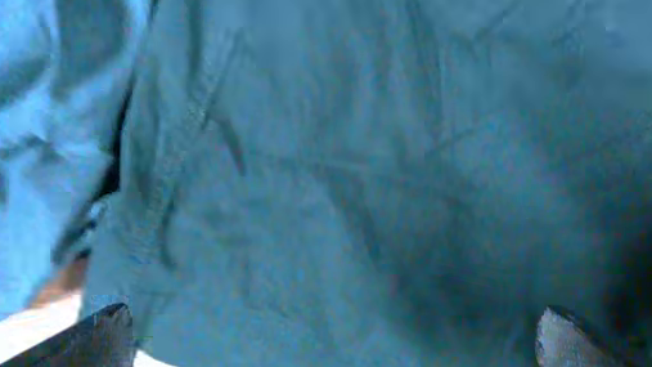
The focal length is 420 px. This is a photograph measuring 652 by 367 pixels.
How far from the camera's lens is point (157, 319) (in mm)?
261

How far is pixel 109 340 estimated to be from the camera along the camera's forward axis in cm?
8.7

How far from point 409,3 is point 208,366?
0.25 metres

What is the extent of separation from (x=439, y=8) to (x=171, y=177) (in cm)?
17.6

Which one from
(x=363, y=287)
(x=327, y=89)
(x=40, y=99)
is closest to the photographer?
(x=40, y=99)

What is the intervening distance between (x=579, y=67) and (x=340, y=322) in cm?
20.4

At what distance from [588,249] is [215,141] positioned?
226mm

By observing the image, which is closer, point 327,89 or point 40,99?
point 40,99

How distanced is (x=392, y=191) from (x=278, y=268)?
0.08 m

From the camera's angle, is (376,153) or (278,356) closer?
(376,153)

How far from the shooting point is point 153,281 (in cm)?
25.2

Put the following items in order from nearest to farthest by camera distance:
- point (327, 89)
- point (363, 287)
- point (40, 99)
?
point (40, 99)
point (327, 89)
point (363, 287)

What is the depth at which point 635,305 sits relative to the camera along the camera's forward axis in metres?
0.24

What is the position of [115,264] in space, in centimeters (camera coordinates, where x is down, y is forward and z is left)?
(4.6, 23.8, 11.9)

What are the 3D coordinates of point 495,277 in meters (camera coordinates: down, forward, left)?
(0.056, 0.248, -0.102)

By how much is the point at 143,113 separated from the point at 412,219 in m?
0.16

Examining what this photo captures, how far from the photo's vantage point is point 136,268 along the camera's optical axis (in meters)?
0.25

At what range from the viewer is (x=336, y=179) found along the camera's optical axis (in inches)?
9.63

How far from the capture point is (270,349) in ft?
0.88

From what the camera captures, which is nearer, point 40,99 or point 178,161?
point 40,99

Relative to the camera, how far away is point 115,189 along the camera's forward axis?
0.23 metres

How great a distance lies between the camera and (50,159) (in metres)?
0.21

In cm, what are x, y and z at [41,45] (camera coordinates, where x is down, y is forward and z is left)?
(-6.0, 18.2, 12.3)
